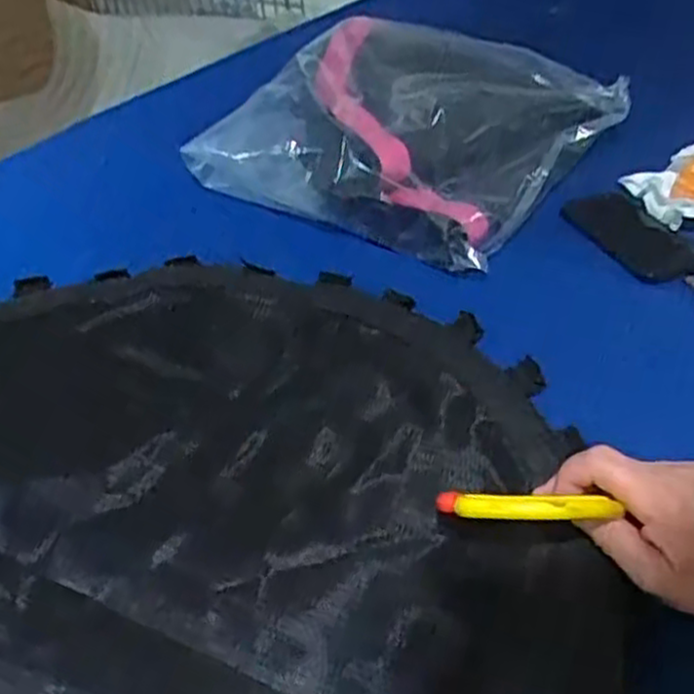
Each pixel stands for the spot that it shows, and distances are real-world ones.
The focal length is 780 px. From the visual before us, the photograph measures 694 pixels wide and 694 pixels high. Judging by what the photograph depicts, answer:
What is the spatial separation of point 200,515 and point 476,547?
194 mm

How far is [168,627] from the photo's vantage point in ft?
1.585

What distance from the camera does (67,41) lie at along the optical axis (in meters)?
2.537

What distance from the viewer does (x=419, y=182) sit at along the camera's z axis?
796mm

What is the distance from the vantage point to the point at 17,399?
0.668 meters

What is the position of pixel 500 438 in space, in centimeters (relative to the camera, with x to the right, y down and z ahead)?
(11.7, 6.9, 58.2)

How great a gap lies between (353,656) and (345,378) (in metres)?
0.256

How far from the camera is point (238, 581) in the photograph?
503 millimetres

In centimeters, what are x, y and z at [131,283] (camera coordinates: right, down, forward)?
(-21.3, -6.2, 78.0)

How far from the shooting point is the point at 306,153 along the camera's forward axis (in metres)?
0.842

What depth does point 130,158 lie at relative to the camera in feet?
3.169

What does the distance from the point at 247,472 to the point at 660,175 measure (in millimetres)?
560

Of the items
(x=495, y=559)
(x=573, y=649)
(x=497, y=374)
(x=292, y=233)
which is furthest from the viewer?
(x=292, y=233)

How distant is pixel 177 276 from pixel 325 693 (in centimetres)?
45.5

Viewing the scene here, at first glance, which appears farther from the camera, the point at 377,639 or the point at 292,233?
the point at 292,233

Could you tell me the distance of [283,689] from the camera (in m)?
0.442

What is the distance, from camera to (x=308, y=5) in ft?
7.915

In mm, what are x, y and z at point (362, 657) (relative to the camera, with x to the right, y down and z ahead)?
(9, 186, 456)

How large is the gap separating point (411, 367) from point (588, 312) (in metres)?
0.170

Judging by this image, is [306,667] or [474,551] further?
[474,551]

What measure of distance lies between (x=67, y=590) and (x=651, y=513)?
0.373 metres

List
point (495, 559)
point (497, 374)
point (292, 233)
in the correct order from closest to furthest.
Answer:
point (495, 559) < point (497, 374) < point (292, 233)

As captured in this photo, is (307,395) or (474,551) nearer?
(474,551)
